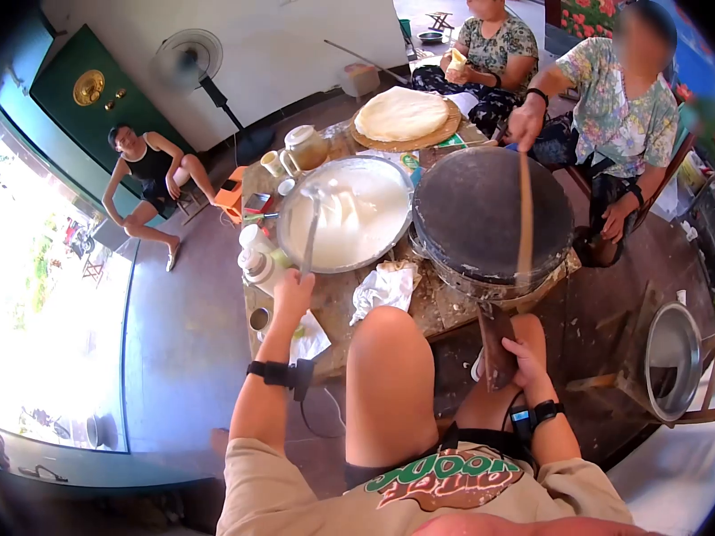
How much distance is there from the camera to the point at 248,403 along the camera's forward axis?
13.26 inches

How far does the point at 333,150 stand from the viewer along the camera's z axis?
3.177 feet

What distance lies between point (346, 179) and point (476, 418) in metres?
0.689

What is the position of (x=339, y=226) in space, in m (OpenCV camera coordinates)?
(-0.048, -0.109, 0.719)

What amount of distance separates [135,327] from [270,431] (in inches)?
95.95

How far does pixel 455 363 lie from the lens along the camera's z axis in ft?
3.042

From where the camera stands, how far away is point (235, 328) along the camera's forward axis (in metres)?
1.693

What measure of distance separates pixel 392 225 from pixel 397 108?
56.9 cm

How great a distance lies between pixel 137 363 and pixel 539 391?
8.662 feet

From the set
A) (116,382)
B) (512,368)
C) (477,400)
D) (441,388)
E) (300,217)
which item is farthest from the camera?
(116,382)

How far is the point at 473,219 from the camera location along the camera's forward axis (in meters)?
0.527

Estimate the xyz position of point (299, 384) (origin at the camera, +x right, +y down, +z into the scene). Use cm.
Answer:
(-9.2, 18.6, 40.6)

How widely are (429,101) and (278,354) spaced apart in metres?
1.043

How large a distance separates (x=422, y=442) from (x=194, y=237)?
7.139 feet

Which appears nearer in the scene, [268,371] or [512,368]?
[268,371]

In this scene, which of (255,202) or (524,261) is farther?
(255,202)

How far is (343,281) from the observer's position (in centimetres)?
72.8

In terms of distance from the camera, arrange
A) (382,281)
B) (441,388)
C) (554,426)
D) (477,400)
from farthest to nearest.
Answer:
1. (441,388)
2. (382,281)
3. (477,400)
4. (554,426)

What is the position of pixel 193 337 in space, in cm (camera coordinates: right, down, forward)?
(-117.7, 48.9, 167.3)

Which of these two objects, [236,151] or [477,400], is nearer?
[477,400]

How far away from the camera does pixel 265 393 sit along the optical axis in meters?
0.352

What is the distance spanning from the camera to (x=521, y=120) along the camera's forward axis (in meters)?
0.475

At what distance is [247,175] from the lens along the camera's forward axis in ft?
3.597
